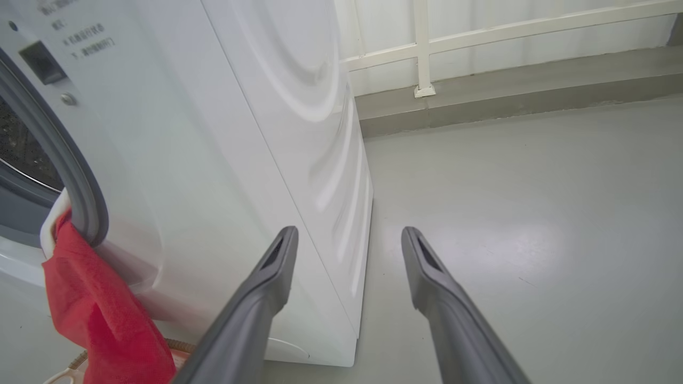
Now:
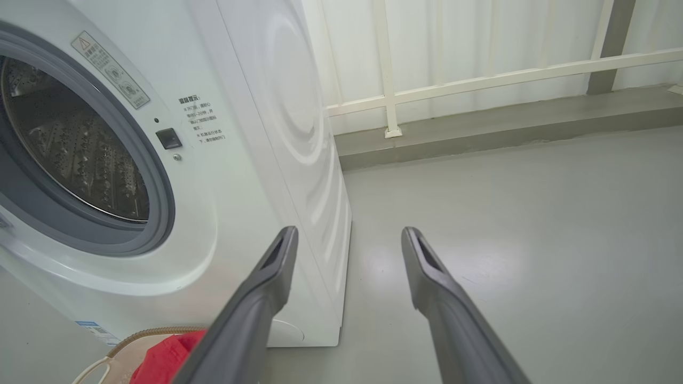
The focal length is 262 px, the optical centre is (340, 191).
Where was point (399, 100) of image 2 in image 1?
[433, 49]
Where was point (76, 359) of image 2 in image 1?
[61, 348]
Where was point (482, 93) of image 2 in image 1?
[536, 42]
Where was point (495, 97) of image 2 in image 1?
[553, 47]
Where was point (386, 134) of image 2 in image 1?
[416, 93]
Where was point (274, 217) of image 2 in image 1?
[244, 208]
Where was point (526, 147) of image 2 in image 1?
[593, 110]
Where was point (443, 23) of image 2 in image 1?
out of view
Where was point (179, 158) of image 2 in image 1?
[72, 100]
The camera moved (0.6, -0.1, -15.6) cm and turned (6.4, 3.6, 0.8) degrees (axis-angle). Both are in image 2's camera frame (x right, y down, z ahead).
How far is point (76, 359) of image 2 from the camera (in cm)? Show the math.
In image 1: (61, 348)
Lens distortion: too large to triangulate
Depth by eye ~ 64.8 cm
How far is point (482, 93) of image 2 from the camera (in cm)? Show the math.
In image 1: (536, 42)
Lens distortion: too large to triangulate
Depth by eye ~ 119.4 cm
